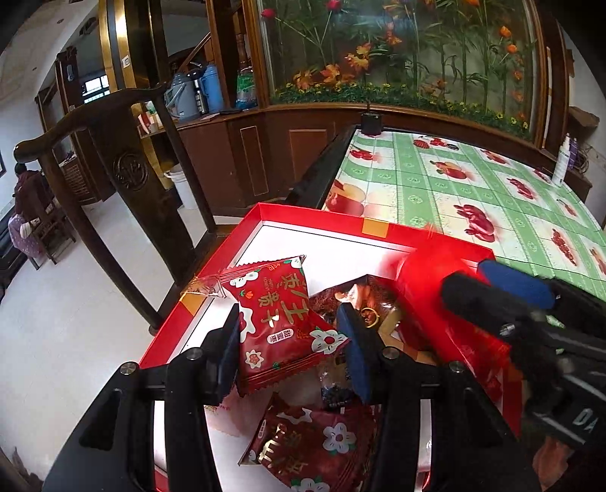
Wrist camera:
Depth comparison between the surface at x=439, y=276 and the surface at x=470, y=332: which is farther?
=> the surface at x=439, y=276
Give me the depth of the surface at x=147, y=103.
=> 124.4 cm
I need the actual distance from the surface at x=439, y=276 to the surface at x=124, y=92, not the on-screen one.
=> 62.6 cm
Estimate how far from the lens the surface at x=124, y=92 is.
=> 33.4 cm
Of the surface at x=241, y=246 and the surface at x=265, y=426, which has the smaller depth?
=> the surface at x=265, y=426
